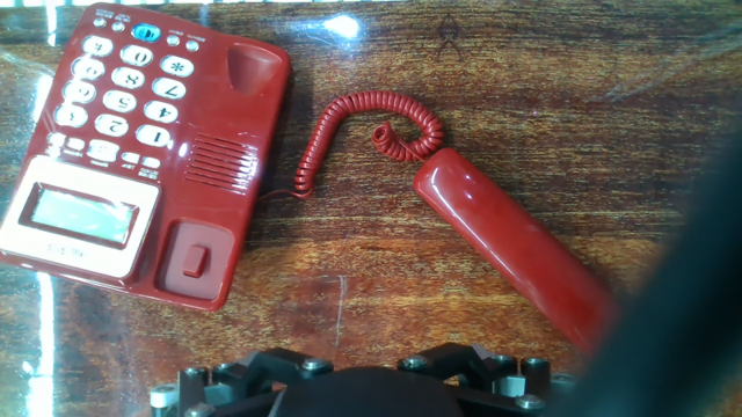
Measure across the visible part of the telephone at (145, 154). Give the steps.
Real size ≈ 16.4 cm
Edge pixels: (37, 124), (258, 187)
Apparent size = √((258 - 37)² + (187 - 124)²) = 230 px
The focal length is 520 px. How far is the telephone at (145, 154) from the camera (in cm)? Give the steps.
Distance from the camera = focal length · real size / apparent size = 520 · 16.4 / 230 = 37.1 cm
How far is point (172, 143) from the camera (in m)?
0.379
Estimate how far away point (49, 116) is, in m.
0.379
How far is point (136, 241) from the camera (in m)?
0.361
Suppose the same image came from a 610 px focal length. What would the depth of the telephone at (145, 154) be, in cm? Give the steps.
Distance from the camera = focal length · real size / apparent size = 610 · 16.4 / 230 = 43.5 cm
